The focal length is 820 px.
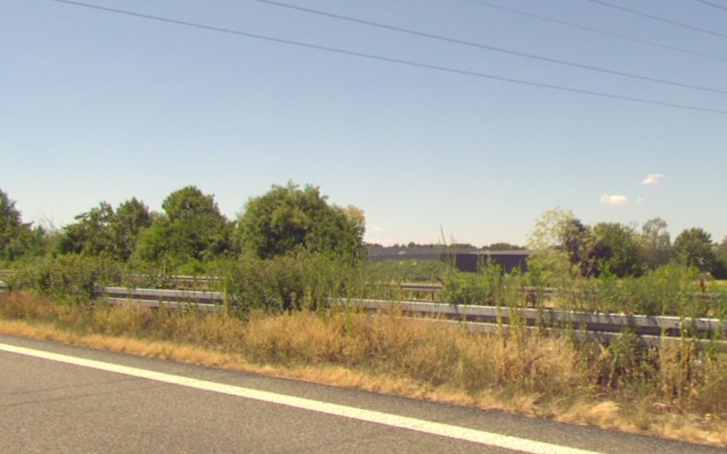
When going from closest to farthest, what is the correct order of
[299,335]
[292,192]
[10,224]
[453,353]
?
1. [453,353]
2. [299,335]
3. [292,192]
4. [10,224]

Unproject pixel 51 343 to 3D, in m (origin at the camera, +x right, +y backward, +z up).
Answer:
(-5.16, -14.38, -1.90)

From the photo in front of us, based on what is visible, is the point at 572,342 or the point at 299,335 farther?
the point at 299,335

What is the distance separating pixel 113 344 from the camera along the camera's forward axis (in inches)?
522

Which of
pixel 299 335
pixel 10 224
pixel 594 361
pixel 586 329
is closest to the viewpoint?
pixel 594 361

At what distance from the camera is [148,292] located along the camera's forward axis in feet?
49.9

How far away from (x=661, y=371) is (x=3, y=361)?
29.1 ft

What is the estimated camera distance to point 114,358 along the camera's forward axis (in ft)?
39.4

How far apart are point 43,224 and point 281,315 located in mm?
71531

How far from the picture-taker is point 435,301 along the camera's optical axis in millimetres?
10264

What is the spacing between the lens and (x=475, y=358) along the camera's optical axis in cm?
879

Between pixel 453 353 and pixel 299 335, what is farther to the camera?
pixel 299 335

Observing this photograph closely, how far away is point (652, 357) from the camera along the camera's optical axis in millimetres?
7763

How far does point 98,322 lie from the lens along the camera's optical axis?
14.4 m

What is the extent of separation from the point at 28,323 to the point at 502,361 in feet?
37.8

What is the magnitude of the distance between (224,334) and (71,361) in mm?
2071

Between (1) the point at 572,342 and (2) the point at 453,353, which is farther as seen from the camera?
(2) the point at 453,353

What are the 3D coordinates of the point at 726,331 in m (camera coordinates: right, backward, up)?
(3.42, -7.42, -0.96)

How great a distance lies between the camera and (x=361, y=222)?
50082mm

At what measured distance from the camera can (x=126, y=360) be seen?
11.9m

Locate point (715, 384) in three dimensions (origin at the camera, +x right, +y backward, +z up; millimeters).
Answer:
(3737, -8364, -1616)

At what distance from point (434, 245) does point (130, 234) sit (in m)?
57.9

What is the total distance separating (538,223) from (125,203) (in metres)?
60.8
